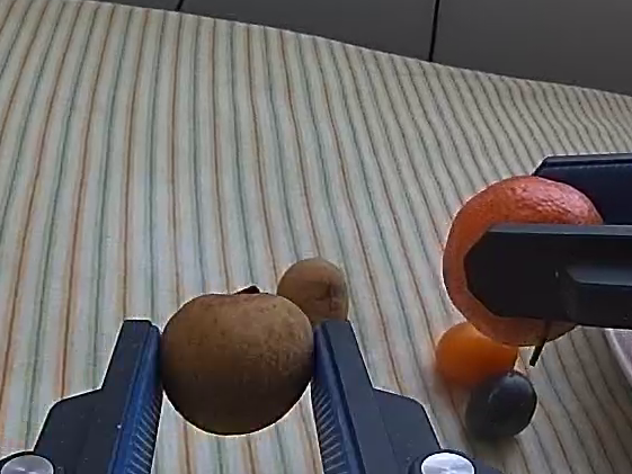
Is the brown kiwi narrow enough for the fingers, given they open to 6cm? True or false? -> True.
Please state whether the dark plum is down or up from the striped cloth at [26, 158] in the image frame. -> Down.
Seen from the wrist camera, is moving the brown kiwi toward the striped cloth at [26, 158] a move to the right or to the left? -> Left.
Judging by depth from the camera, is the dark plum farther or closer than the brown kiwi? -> Farther.
